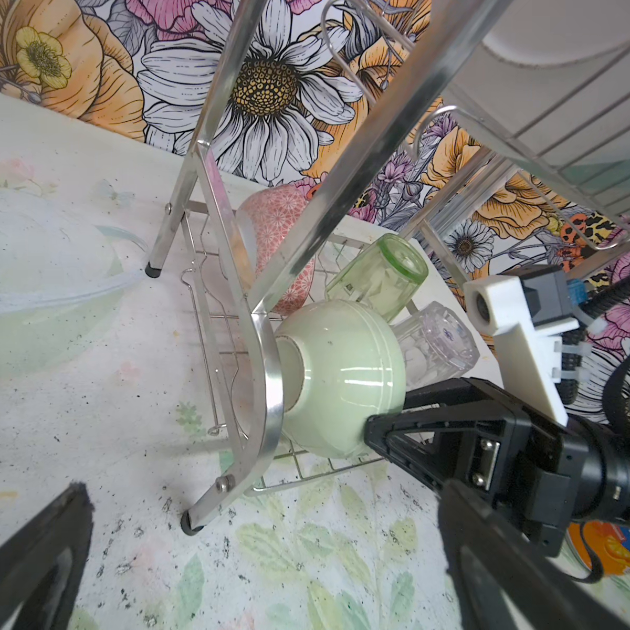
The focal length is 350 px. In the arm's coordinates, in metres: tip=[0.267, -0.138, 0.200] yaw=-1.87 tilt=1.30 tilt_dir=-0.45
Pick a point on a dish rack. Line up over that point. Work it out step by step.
Dish rack: at (445, 46)
Going straight down, the gripper lands at: (107, 609)
Error right in the picture ~ 0.010 m
Error up in the picture ~ 0.094 m
Picture right, in the arm's axes = (cos(yaw), sin(yaw)) = (cos(-1.87), sin(-1.87)) = (-0.295, -0.956)
Picture up, in the arm's axes = (-sin(yaw), cos(yaw)) = (0.956, -0.295)
Move = error right * picture right + error up * picture up = 0.010 * (-0.295, -0.956) + 0.094 * (0.956, -0.295) = (0.087, -0.037) m
New position = tip + move = (0.267, -0.138) + (0.087, -0.037) = (0.354, -0.175) m
Distance to move = sqrt(0.087**2 + (-0.037)**2) = 0.095 m
Lined up already (within 0.02 m)? 0.095 >= 0.02, so no
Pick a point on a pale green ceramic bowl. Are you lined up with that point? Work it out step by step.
Pale green ceramic bowl: at (340, 355)
Going straight down, the gripper lands at: (107, 609)
Error right in the picture ~ 0.086 m
Error up in the picture ~ 0.114 m
Picture right, in the arm's axes = (cos(yaw), sin(yaw)) = (cos(-1.87), sin(-1.87)) = (-0.295, -0.956)
Picture up, in the arm's axes = (-sin(yaw), cos(yaw)) = (0.956, -0.295)
Move = error right * picture right + error up * picture up = 0.086 * (-0.295, -0.956) + 0.114 * (0.956, -0.295) = (0.084, -0.116) m
New position = tip + move = (0.267, -0.138) + (0.084, -0.116) = (0.351, -0.254) m
Distance to move = sqrt(0.084**2 + (-0.116)**2) = 0.143 m
Lined up (within 0.02 m)? 0.143 >= 0.02, so no
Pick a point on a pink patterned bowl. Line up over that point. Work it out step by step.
Pink patterned bowl: at (274, 206)
Going straight down, the gripper lands at: (107, 609)
Error right in the picture ~ 0.033 m
Error up in the picture ~ 0.232 m
Picture right, in the arm's axes = (cos(yaw), sin(yaw)) = (cos(-1.87), sin(-1.87)) = (-0.295, -0.956)
Picture up, in the arm's axes = (-sin(yaw), cos(yaw)) = (0.956, -0.295)
Move = error right * picture right + error up * picture up = 0.033 * (-0.295, -0.956) + 0.232 * (0.956, -0.295) = (0.212, -0.100) m
New position = tip + move = (0.267, -0.138) + (0.212, -0.100) = (0.479, -0.238) m
Distance to move = sqrt(0.212**2 + (-0.100)**2) = 0.234 m
Lined up already (within 0.02 m)? 0.234 >= 0.02, so no
